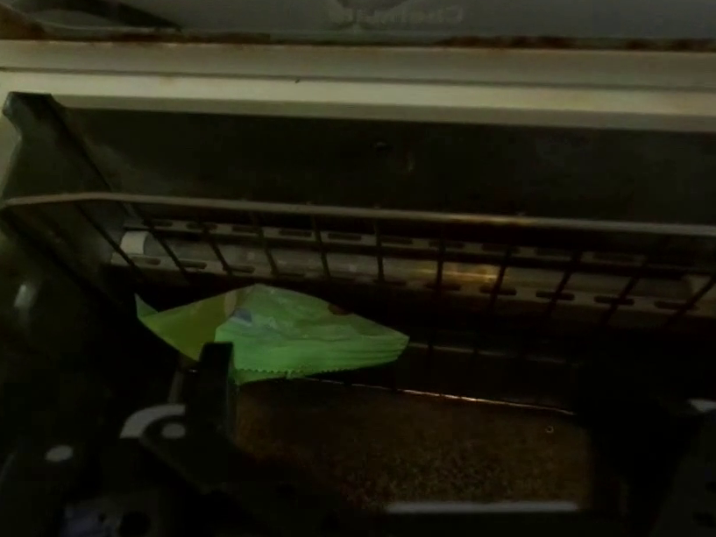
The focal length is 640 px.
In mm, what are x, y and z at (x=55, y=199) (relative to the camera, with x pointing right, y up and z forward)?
(-99, 23, 202)

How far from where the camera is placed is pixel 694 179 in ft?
0.780

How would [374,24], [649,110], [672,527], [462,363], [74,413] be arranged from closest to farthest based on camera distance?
1. [672,527]
2. [649,110]
3. [374,24]
4. [74,413]
5. [462,363]

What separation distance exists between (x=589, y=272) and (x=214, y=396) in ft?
0.638

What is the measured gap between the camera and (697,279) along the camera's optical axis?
0.263 metres

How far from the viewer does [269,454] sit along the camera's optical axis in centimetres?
38.0

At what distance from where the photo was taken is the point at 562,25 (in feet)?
0.697

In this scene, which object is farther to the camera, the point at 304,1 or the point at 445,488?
the point at 445,488

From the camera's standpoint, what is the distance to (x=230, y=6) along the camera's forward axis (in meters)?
0.216

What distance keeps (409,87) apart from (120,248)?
145 mm

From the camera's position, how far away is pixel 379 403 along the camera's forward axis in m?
0.390

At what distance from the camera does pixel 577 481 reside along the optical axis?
14.34 inches

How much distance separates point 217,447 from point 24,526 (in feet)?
0.105

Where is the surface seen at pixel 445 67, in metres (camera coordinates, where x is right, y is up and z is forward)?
(0.025, 0.060, 0.196)

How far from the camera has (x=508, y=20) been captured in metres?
0.212

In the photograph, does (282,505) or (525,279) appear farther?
(525,279)

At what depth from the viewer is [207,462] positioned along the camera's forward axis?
101 mm

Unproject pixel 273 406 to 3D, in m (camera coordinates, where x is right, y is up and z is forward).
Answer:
(-0.052, -0.086, 0.392)

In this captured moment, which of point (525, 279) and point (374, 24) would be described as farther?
point (525, 279)

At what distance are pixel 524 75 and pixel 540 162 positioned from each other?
5.0 centimetres

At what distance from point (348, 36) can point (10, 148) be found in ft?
0.396

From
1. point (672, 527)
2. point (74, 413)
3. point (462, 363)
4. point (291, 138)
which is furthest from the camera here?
point (462, 363)

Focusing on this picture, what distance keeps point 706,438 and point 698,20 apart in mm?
144
